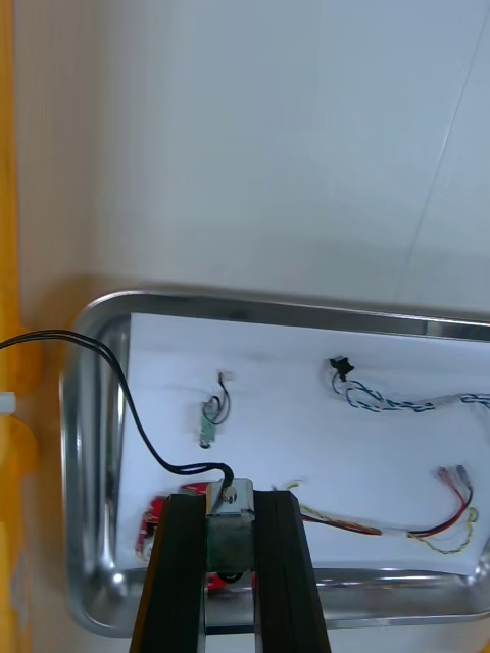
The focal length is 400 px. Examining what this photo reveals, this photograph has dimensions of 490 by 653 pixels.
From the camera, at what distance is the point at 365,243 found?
0.725 ft

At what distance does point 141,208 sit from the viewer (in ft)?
0.655

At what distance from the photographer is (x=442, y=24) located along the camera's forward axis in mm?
185

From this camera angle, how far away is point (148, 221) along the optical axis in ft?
0.664

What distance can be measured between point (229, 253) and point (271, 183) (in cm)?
4.2

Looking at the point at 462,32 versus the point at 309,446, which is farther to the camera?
the point at 309,446

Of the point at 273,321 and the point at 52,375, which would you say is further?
the point at 52,375

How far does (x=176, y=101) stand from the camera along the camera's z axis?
184 millimetres

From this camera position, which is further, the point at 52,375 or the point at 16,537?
the point at 16,537

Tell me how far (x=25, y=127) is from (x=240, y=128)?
0.099 m

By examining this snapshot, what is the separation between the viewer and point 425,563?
0.330m

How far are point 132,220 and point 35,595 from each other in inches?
11.13

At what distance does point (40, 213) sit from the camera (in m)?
0.195

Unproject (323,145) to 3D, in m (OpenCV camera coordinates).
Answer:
(0.044, -0.085, 0.199)

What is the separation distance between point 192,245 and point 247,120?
0.216 ft

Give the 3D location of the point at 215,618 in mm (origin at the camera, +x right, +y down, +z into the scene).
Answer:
(-14, 222, 291)

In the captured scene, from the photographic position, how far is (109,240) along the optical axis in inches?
8.02
